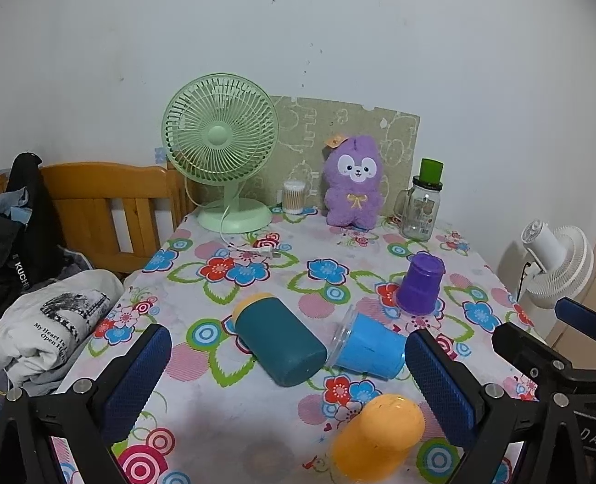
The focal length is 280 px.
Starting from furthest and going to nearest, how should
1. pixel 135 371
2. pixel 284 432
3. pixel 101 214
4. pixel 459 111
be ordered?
pixel 101 214 → pixel 459 111 → pixel 284 432 → pixel 135 371

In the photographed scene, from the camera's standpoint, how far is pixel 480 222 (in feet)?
2.469

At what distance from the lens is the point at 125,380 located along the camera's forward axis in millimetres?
68

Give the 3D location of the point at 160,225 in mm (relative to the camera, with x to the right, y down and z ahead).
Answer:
(-405, -49, 764)

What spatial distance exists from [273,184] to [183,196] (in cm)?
23.8

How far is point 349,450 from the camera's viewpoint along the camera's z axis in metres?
0.176

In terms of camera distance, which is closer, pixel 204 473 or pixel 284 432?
pixel 204 473

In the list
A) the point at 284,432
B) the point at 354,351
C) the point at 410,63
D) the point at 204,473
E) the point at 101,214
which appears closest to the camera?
the point at 204,473

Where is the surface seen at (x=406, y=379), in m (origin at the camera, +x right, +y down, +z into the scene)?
(0.132, 0.164, 0.292)

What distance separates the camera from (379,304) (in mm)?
417

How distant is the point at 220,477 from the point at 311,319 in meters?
0.242

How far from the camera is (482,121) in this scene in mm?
616

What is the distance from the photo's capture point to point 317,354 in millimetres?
272

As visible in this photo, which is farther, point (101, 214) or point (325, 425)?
point (101, 214)

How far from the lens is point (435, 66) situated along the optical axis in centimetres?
55.9

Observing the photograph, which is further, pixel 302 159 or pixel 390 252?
pixel 302 159

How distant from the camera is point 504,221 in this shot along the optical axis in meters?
0.749

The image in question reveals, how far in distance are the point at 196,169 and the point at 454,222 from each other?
2.348 feet

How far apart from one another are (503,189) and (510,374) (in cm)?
64.4

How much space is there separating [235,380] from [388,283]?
30.4cm

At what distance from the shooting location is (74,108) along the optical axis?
1.903 ft

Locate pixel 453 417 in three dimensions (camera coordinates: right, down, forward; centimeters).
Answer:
(4.9, 5.4, 6.5)

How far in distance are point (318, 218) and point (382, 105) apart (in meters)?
0.331
